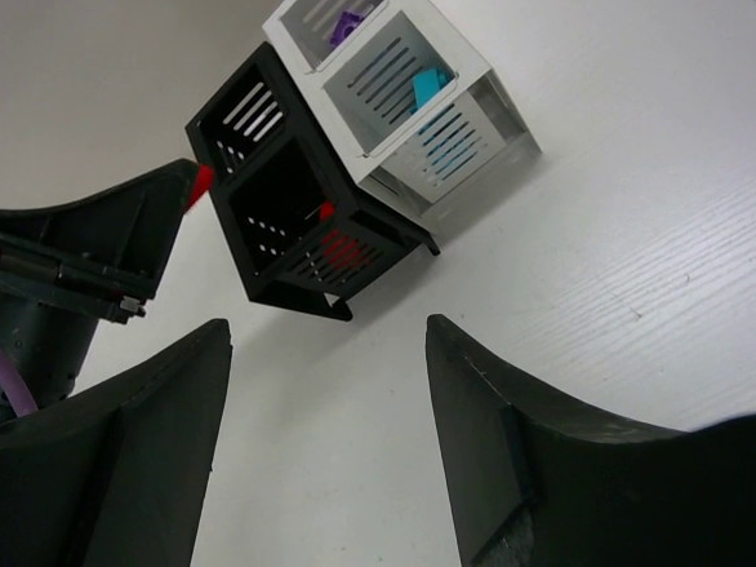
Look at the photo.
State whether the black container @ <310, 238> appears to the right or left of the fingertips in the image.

left

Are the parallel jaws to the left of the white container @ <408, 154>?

yes

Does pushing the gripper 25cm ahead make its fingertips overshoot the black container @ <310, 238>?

yes

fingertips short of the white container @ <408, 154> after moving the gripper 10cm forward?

yes

